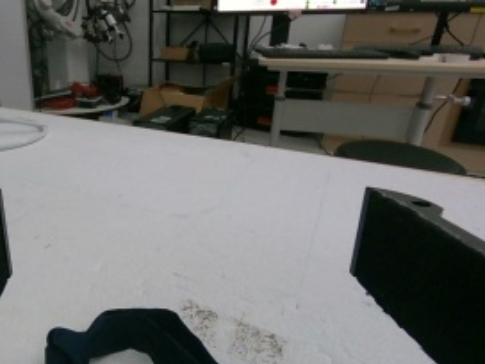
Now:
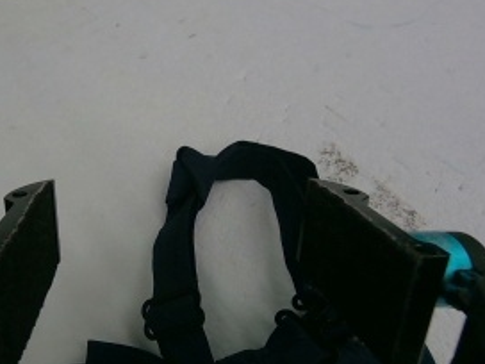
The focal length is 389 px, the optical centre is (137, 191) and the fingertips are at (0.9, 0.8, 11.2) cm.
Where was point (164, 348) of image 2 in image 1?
out of view
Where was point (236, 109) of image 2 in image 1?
[98, 293]
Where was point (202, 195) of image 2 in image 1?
out of view
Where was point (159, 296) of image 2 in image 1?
out of view
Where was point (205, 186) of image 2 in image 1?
[82, 361]
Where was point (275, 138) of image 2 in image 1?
[139, 308]
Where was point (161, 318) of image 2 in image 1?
out of view
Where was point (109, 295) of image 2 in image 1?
out of view
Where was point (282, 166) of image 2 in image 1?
[153, 325]
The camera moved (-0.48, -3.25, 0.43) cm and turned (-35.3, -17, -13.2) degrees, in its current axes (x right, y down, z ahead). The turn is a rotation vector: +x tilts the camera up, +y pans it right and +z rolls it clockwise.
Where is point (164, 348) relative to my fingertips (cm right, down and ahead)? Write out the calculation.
Same point in image 1: out of view, so can't triangulate
Depth by eye ≈ 12.7 cm
Right of the camera = (x − centre x) × depth ÷ focal length = (164 − 137) × 12.7 ÷ 389 = 0.9 cm
Down from the camera = (y − centre y) × depth ÷ focal length = (348 − 191) × 12.7 ÷ 389 = 5.1 cm
Offset = (right, down, depth) − fingertips = (0.9, 5.1, 12.7) − (0.9, 0.8, 11.2) = (0.0, 4.3, 1.5) cm
Between the fingers? no
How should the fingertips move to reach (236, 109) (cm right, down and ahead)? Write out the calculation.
Same point in image 1: (98, 293)
Lens distortion: small
Without the rotation = (98, 293) rotated by (35.3, 17, 13.2) degrees = (224, 47)
Shift in y = 47 − 109 = -62 px
Pixels from centre = 47 − 191 = -144 px
Depth = (focal length × move down − pixels from centre × move ahead) ÷ shift = (389 × (-3.25) − (-144) × 0.43) ÷ (-62) = (-1264.25 − (-61.92)) ÷ (-62) = -1202.33 ÷ (-62) = 19.4 cm
Right of the camera = (x − centre x) × depth ÷ focal length = (236 − 137) × 19.4 ÷ 389 = 4.9 cm
Down from the camera = (y − centre y) × depth ÷ focal length = (109 − 191) × 19.4 ÷ 389 = -4.1 cm
Offset = (right, down, depth) − fingertips = (4.9, -4.1, 19.4) − (0.9, 0.8, 11.2) = (4.0, -4.9, 8.2) cm
Between the fingers? no
